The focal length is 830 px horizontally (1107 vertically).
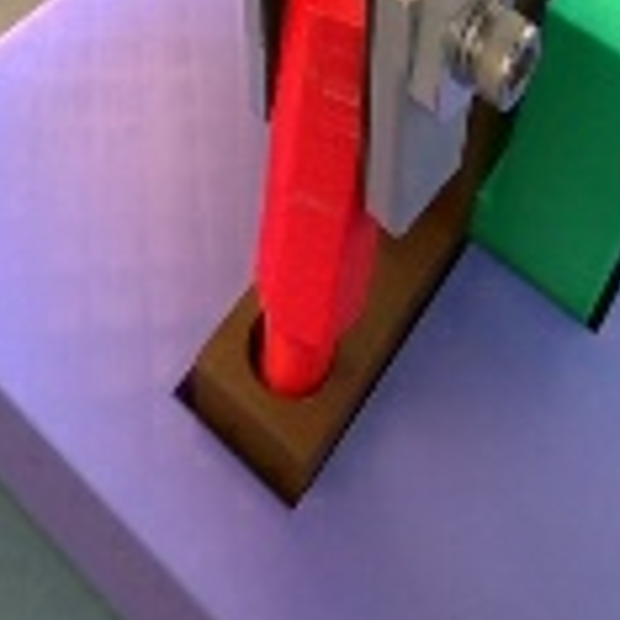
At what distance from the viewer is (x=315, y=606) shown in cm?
16.2

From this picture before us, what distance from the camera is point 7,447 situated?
0.655 ft

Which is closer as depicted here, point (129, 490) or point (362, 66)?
point (362, 66)

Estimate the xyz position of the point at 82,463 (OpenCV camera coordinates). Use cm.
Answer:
(-4.8, 2.4, 17.3)

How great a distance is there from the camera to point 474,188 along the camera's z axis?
19.9 centimetres

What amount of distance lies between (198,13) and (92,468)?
0.116m

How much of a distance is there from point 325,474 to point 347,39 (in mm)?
75

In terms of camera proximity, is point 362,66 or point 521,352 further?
point 521,352

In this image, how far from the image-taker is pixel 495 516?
0.574 feet

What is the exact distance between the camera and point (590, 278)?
0.193 m

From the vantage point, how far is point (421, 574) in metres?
0.167

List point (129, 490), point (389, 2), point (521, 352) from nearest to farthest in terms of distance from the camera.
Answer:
point (389, 2) < point (129, 490) < point (521, 352)

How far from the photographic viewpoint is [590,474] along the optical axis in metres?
0.182

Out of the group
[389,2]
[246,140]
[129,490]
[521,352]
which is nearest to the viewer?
[389,2]

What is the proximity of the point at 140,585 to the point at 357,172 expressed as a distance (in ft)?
0.288

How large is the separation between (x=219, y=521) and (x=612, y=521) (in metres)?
0.083

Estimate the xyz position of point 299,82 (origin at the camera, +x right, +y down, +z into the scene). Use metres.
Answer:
(-0.002, -0.028, 0.135)

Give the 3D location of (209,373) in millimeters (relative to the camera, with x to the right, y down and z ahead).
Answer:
(-21, 10, 173)

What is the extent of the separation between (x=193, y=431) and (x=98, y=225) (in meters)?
0.051

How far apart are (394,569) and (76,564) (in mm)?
93

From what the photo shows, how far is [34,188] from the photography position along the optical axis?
20.6 cm

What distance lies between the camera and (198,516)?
0.169 m
